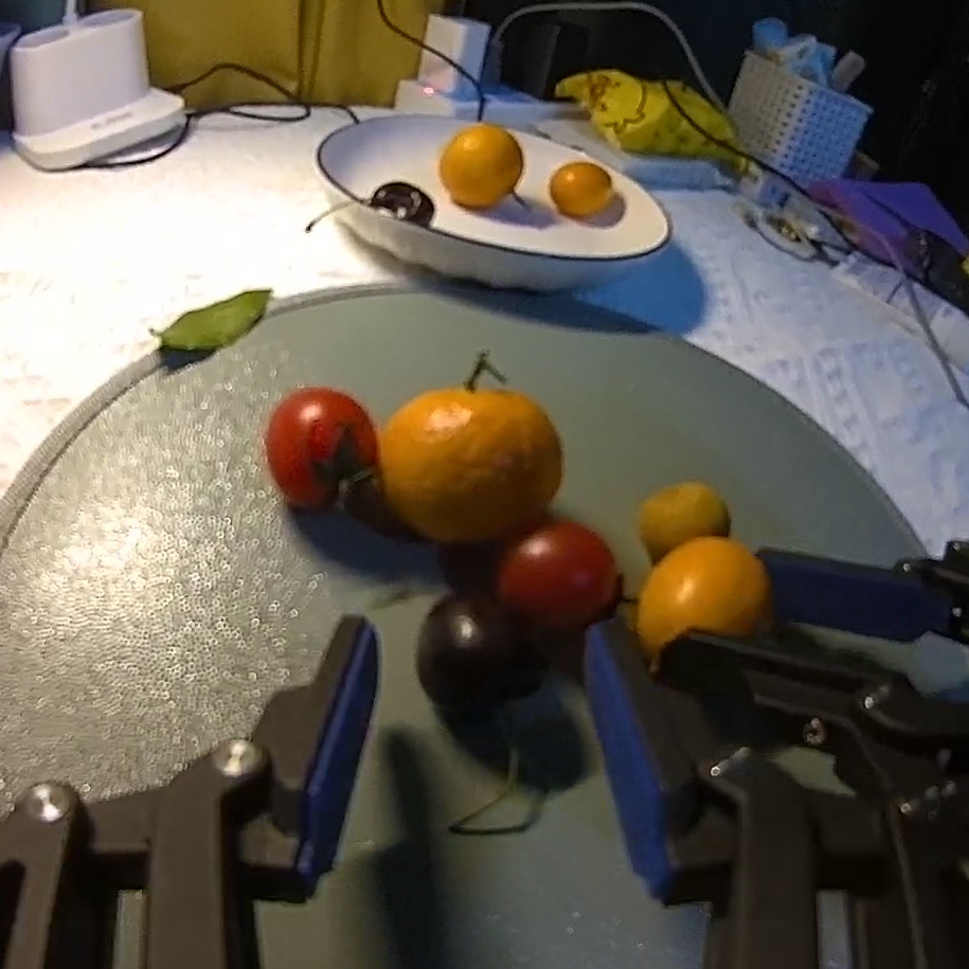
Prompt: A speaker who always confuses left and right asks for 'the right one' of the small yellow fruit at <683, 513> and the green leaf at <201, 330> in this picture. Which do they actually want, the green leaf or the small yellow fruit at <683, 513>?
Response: the green leaf

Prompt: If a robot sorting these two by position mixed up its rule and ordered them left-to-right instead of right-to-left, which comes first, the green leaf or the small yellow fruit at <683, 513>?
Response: the green leaf

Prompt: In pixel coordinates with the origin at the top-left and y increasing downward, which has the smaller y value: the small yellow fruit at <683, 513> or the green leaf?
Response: the green leaf

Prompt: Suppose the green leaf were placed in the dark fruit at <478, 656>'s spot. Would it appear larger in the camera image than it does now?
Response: yes

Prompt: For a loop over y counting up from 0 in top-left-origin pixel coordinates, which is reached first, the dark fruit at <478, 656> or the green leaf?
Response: the green leaf

